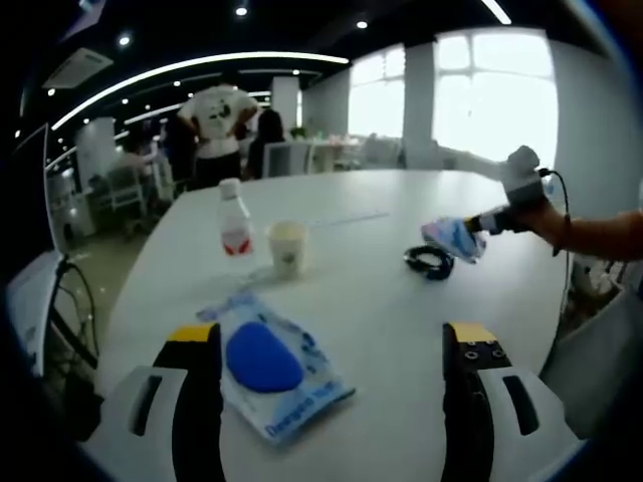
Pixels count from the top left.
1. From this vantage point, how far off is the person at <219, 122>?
Around 1372mm
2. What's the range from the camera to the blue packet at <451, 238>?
Around 266mm
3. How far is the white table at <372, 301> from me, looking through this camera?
Around 314mm
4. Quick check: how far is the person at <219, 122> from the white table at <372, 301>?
Around 1744mm
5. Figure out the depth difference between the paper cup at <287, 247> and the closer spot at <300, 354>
Around 107mm
